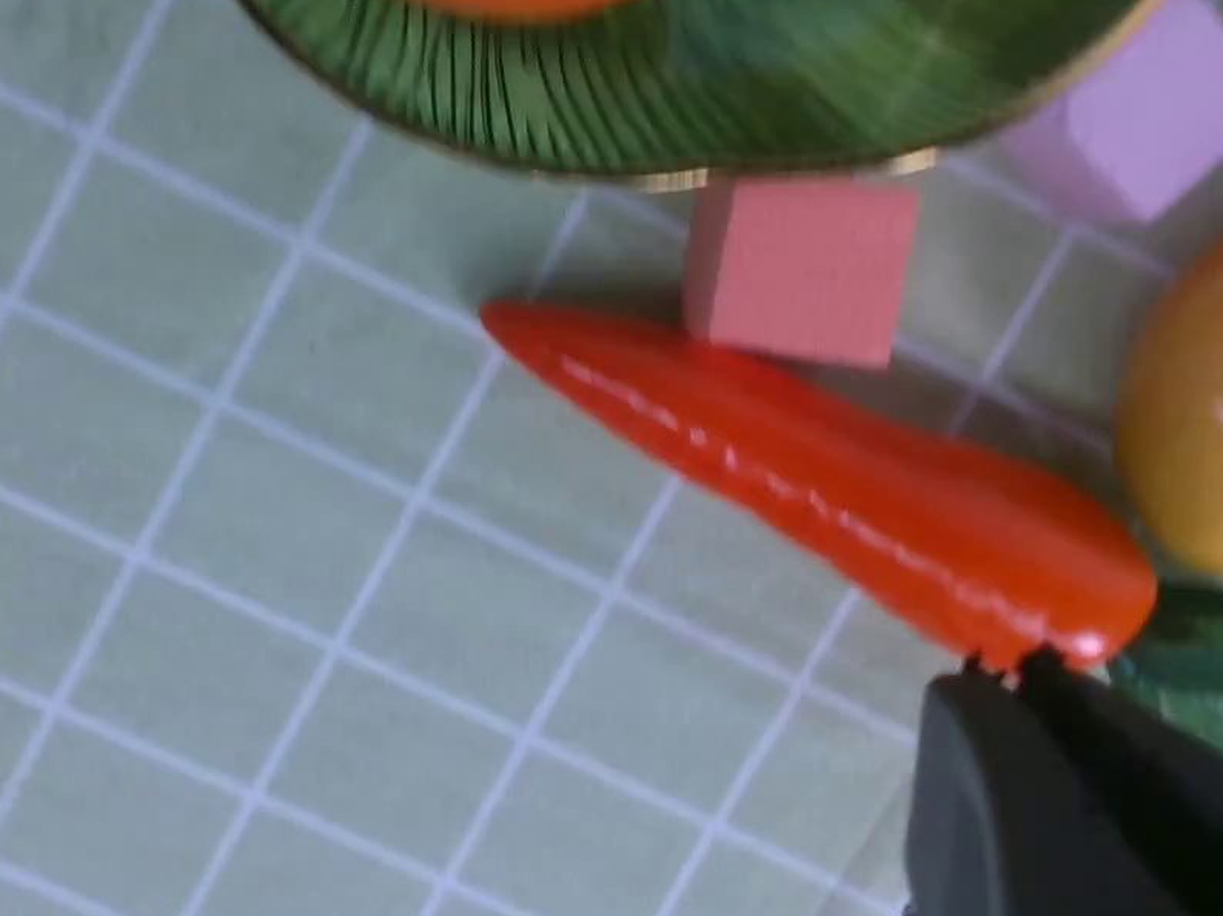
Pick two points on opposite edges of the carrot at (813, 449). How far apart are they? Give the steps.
Real size ≈ 12.3 cm
Endpoints: (582, 311), (1131, 640)
Size in pixels = √((1131 − 582)² + (640 − 311)²) = 640 px
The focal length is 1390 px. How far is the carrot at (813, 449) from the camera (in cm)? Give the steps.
Depth = focal length × real size ÷ size in pixels = 1390 × 12.3 ÷ 640 = 26.7 cm
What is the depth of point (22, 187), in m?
0.29
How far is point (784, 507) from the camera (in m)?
0.28
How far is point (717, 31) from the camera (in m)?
0.27
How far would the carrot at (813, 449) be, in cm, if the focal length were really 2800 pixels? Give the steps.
Depth = focal length × real size ÷ size in pixels = 2800 × 12.3 ÷ 640 = 53.8 cm
